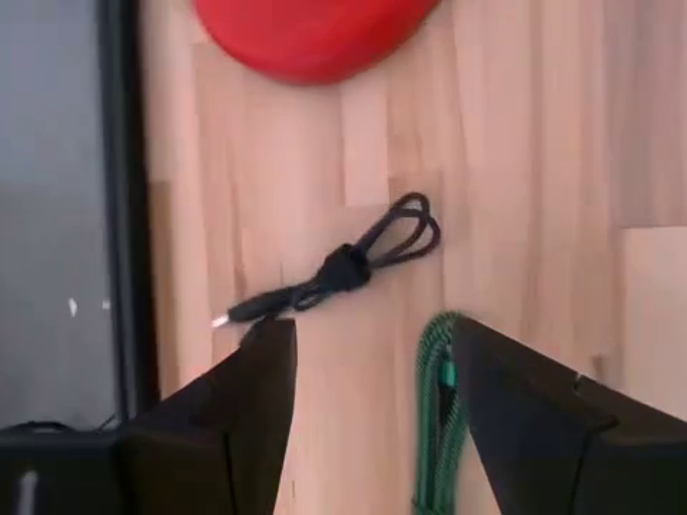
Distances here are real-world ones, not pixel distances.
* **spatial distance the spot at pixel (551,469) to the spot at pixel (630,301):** 14.1 cm
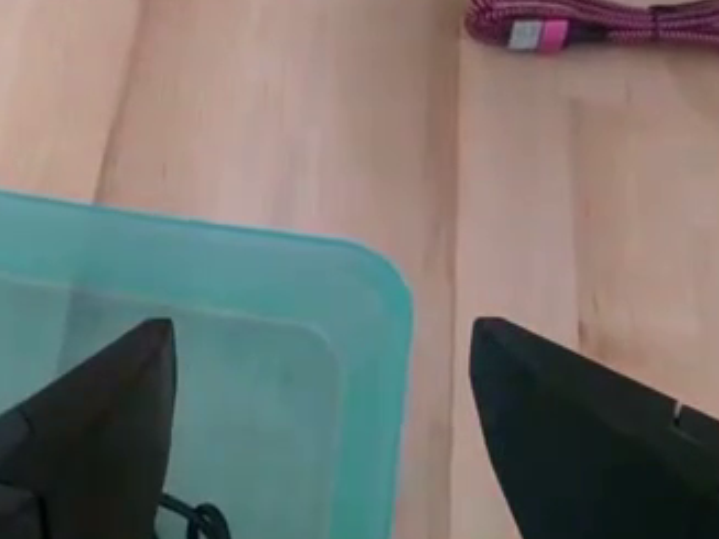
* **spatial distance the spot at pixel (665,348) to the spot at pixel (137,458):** 24.4 cm
